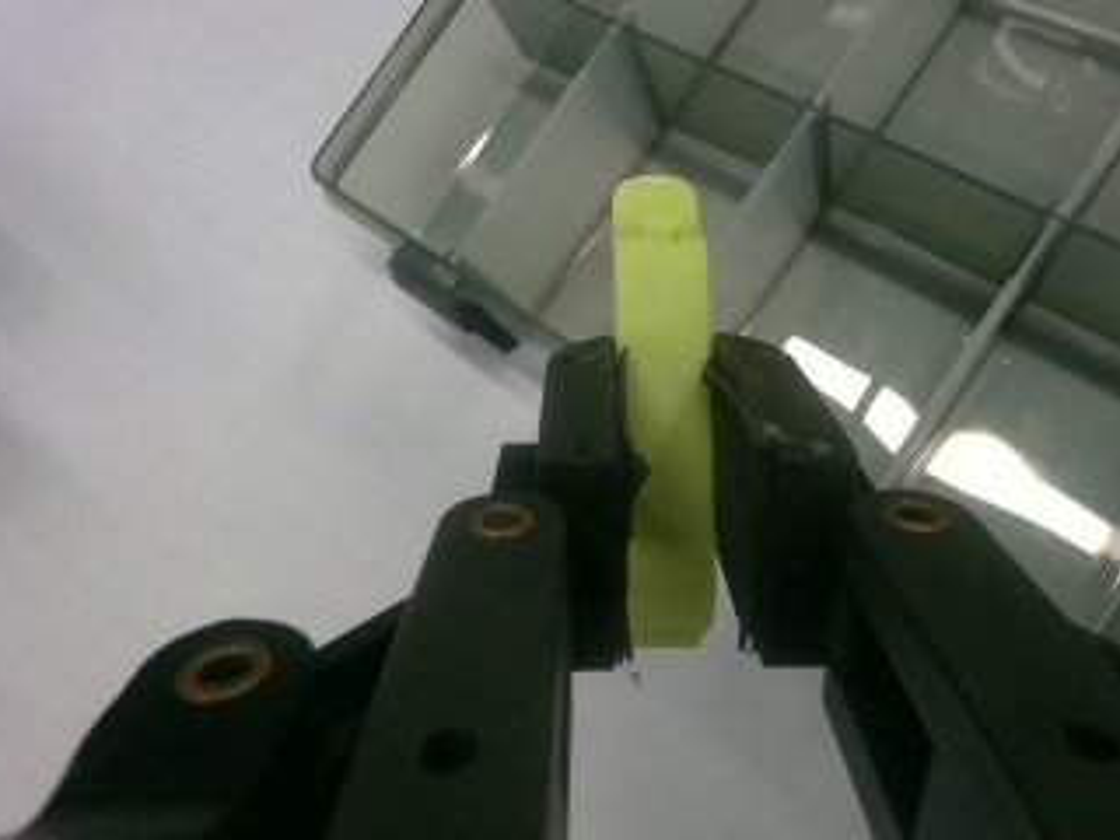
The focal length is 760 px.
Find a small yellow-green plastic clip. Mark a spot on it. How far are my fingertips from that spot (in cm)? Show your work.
Where the fingertips would meet: pixel (667, 463), depth ~ 11.2 cm
Small yellow-green plastic clip: pixel (663, 295), depth ~ 9.4 cm
Forward = object depth - fingertip depth = 9.4 - 11.2 = -1.8 cm
Right of the fingertips ~ -0.2 cm
Down from the fingertips ~ -2.2 cm
Total distance = sqrt(forward**2 + right**2 + down**2) = sqrt((-1.8)**2 + (-0.2)**2 + (-2.2)**2) = 2.8 cm
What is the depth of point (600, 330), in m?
0.193
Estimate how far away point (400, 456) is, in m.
0.206
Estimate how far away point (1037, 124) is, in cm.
17.1
